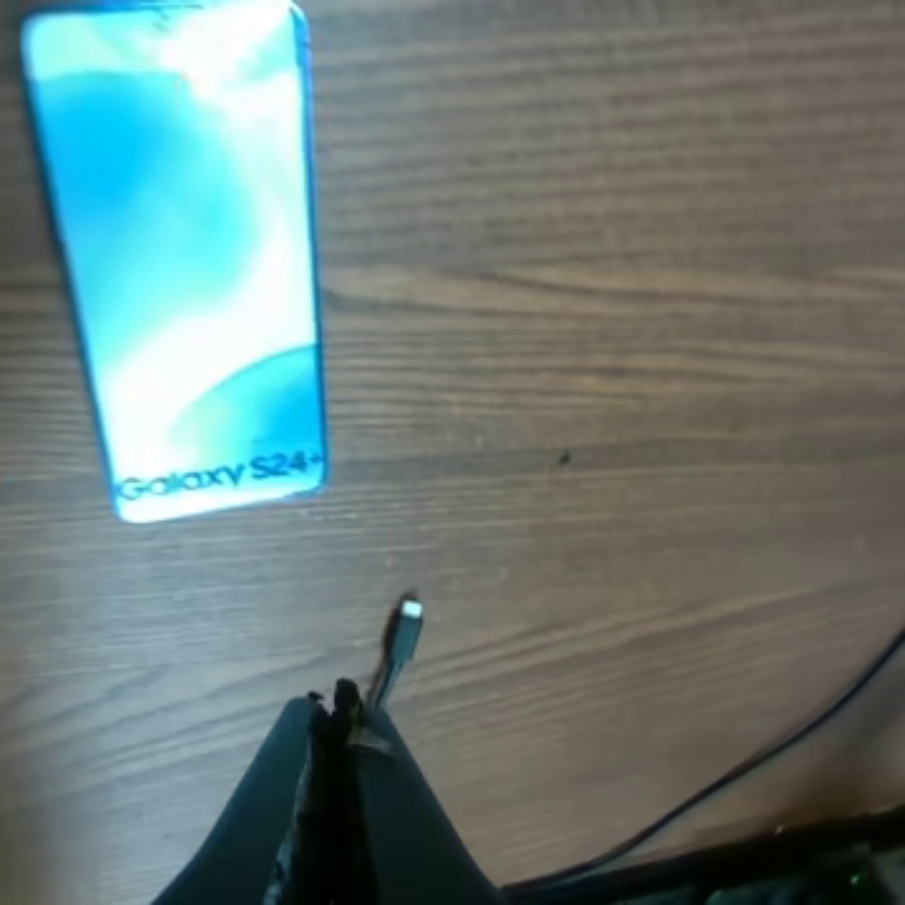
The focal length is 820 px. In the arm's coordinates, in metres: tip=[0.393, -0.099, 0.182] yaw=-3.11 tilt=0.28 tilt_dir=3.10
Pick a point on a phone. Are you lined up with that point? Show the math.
Phone: at (177, 252)
Going straight down, the gripper lands at: (181, 301)
Gap right in the image ≈ -0.001 m
Gap up in the image ≈ 0.015 m
Image right, in the arm's axes = (cos(yaw), sin(yaw)) = (cos(-3.11), sin(-3.11)) = (-1.000, -0.032)
Image up, in the arm's axes = (-sin(yaw), cos(yaw)) = (0.032, -1.000)
Move = gap right × image right + gap up × image up = -0.001 × (-1.000, -0.032) + 0.015 × (0.032, -1.000) = (0.001, -0.015) m
Target = tip + move = (0.393, -0.099) + (0.001, -0.015) = (0.394, -0.114) m
Distance to move = √(0.001² + (-0.015)²) = 0.015 m
Lined up (within 0.02 m)? 0.015 < 0.02, so yes
